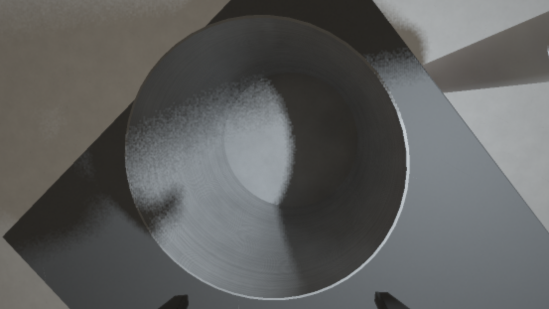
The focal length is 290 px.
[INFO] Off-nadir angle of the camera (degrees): 14 deg
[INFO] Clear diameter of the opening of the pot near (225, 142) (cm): 22 centimetres
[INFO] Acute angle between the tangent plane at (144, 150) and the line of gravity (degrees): 0 deg
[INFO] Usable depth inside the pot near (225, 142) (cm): 19 centimetres
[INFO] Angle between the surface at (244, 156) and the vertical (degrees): 90 deg
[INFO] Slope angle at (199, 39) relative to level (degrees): 89 deg
